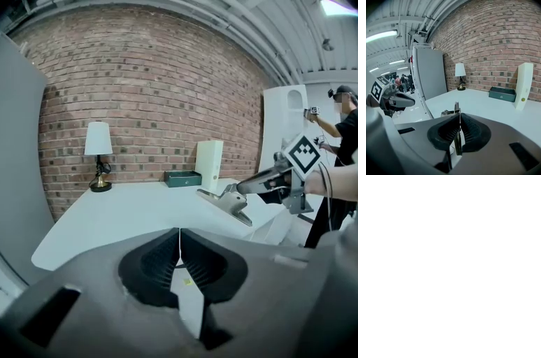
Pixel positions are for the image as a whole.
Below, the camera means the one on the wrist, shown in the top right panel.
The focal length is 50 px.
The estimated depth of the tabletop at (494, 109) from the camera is 11.0 in.
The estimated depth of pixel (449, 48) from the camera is 34.0 in.
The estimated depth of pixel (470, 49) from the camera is 22.8 in.
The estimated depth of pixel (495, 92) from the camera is 15.0 in.
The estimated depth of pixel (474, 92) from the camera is 24.3 in.
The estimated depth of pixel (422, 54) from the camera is 28.5 in.
